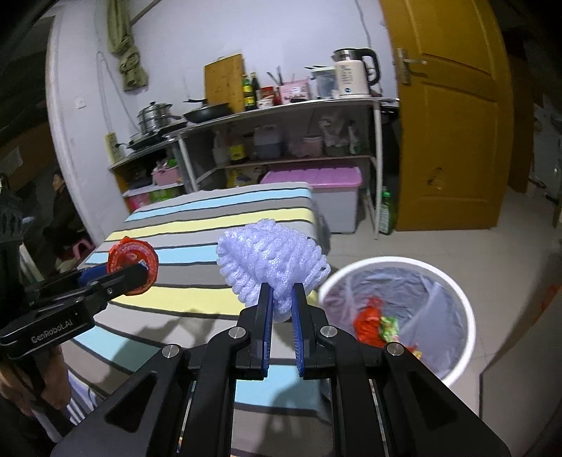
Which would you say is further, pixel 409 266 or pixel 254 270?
pixel 409 266

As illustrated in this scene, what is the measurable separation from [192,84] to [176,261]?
1505 mm

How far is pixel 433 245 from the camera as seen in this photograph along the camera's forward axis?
96.3 cm

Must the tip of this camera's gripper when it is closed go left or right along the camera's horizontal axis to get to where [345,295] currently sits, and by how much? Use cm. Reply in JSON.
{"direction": "right", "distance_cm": 11.0}

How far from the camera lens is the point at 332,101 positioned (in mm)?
754

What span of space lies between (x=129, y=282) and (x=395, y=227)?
1257mm

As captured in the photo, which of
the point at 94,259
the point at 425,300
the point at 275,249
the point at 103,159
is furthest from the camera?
the point at 103,159

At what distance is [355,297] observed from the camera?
1.179ft

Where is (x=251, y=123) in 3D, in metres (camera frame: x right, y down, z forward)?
(-0.179, -0.717, 1.246)

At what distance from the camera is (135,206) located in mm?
1406

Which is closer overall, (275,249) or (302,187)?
(275,249)

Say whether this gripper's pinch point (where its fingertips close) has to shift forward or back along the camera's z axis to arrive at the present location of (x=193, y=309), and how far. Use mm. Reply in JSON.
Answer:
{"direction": "forward", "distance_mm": 129}

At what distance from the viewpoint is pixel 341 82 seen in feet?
2.334

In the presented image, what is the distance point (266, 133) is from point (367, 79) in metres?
0.683

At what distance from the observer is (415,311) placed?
1.069 ft

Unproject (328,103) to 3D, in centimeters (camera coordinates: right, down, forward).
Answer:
(22.0, -58.7, 81.4)

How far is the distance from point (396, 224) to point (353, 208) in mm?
290

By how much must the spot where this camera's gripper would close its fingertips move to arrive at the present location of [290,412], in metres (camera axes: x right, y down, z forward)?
(0.009, 0.116, 0.011)

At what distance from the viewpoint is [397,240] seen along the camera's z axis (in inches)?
41.96

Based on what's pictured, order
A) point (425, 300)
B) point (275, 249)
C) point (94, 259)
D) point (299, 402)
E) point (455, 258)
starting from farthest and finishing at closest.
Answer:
point (455, 258)
point (94, 259)
point (425, 300)
point (299, 402)
point (275, 249)

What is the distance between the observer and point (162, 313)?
25.7 cm

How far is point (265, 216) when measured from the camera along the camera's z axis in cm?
42.6

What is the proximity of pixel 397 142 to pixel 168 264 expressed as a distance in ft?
4.050

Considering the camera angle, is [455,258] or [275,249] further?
[455,258]

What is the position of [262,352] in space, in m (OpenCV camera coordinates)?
(-0.006, 0.042, 0.070)

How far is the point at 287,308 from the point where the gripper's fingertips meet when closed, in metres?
0.013

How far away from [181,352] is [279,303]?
0.063 m
